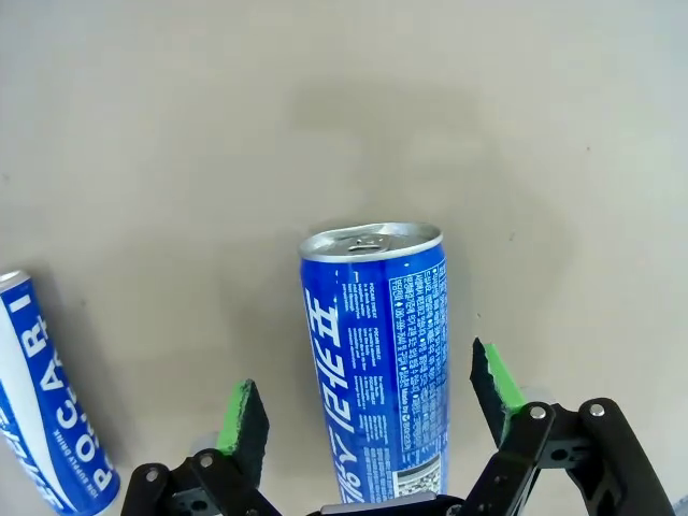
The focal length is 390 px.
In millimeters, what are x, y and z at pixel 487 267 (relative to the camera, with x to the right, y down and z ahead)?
(61, 1, 161)

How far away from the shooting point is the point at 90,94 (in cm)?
13.5

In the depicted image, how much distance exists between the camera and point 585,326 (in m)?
0.172

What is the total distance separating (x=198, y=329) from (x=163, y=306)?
1.9 centimetres

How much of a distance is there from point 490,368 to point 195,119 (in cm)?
14.5

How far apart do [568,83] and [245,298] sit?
173mm

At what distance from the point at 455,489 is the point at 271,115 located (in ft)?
0.711

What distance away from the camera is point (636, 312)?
172mm

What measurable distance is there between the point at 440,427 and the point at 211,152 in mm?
139

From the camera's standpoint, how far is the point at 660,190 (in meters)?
0.156

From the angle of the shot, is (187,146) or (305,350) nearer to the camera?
(187,146)

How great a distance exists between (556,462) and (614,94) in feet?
0.538

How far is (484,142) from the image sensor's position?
14.9 centimetres

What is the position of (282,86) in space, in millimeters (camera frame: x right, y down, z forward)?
(-25, -69, 140)

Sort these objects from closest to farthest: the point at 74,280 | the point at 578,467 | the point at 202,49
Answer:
the point at 578,467, the point at 202,49, the point at 74,280

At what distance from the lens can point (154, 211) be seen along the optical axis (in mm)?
150

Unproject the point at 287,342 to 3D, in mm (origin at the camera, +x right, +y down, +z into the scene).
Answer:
(-25, 34, 166)

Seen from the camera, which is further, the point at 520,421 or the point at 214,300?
the point at 214,300

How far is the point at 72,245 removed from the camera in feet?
0.495

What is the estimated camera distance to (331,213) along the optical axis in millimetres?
153

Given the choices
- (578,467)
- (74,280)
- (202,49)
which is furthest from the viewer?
(74,280)

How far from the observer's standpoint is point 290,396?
17.3 centimetres

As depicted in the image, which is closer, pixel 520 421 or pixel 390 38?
pixel 520 421
